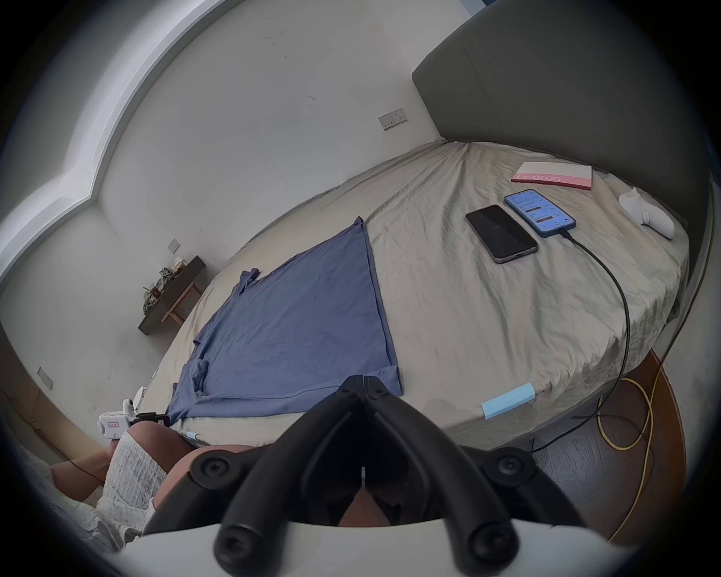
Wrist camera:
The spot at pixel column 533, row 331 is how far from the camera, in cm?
17.3 cm.
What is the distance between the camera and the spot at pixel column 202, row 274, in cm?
Approximately 174.1 cm.
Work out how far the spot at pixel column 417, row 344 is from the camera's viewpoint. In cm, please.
About 24.4 cm from the camera.
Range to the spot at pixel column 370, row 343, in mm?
Approximately 280 mm.
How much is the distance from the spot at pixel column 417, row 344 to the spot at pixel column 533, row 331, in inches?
Roughly 5.3 in.
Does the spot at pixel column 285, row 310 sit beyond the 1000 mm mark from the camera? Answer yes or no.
No
